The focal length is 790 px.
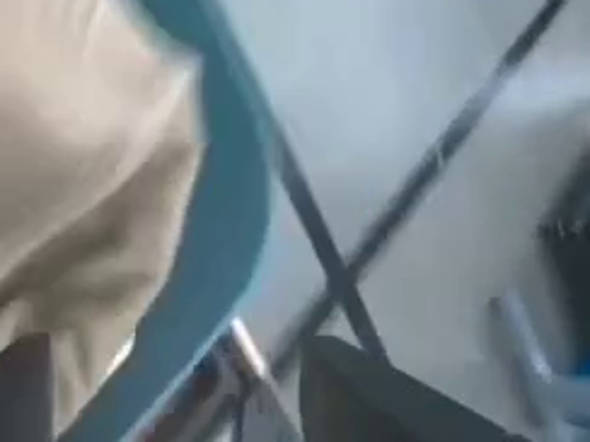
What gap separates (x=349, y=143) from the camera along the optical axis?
1.94 metres

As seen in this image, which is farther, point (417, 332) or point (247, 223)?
point (417, 332)

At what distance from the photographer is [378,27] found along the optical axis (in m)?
2.06

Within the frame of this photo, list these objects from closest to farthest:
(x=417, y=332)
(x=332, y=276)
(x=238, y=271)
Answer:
(x=238, y=271) → (x=332, y=276) → (x=417, y=332)

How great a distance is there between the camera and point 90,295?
17.8 centimetres

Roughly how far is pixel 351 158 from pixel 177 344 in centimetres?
174.0

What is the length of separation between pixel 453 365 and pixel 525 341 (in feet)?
1.15

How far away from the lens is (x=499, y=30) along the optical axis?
8.393 ft

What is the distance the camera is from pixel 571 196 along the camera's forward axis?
2.82 meters

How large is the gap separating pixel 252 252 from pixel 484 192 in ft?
7.37

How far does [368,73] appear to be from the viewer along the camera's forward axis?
2019mm

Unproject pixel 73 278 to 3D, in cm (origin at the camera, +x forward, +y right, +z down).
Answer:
(17.7, -5.1, 1.3)

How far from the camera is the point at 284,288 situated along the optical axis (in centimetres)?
173.8

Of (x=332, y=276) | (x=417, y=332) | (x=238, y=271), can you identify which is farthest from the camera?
(x=417, y=332)

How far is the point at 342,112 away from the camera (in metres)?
1.92

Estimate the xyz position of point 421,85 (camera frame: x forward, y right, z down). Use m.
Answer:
(2.204, 0.320, -0.357)

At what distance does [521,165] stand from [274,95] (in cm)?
112.7

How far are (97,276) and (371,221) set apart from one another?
6.001 feet

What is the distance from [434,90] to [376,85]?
270 mm

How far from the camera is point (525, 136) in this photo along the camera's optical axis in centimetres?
264.2

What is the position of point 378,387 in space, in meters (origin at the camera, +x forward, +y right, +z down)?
(0.091, 0.009, 0.018)
